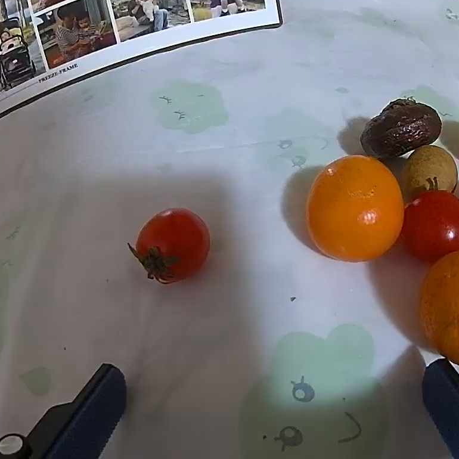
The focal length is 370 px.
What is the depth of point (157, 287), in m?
0.134
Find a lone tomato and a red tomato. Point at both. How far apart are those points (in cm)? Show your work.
Lone tomato: at (173, 244), depth: about 12.2 cm
Red tomato: at (435, 225), depth: about 12.4 cm
Gap in the image plane: about 9.3 cm
Depth gap = 12.4 - 12.2 = 0.2 cm
Distance = sqrt(gap in the image plane^2 + depth gap^2) = sqrt(9.3^2 + 0.2^2) = 9.3 cm
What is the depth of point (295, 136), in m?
0.184
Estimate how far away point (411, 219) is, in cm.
12.8
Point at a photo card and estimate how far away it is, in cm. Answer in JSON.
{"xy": [110, 6], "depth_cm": 22.4}
